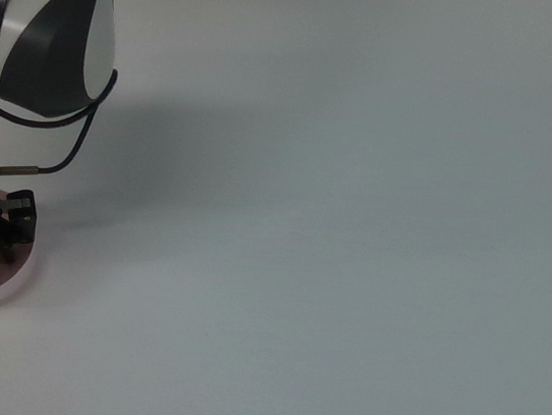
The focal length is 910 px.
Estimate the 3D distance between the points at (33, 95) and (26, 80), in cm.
1.3
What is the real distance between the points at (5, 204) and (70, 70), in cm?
21.6
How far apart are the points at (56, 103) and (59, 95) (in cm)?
1.2
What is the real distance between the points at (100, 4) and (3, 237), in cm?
28.9
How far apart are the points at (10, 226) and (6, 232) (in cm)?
0.7
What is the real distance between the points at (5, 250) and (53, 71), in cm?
28.9
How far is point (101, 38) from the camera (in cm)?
66.3
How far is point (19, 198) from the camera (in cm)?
82.5
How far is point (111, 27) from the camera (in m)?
0.68
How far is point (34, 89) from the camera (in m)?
0.66
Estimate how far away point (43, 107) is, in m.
0.67
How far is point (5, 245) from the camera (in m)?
0.86
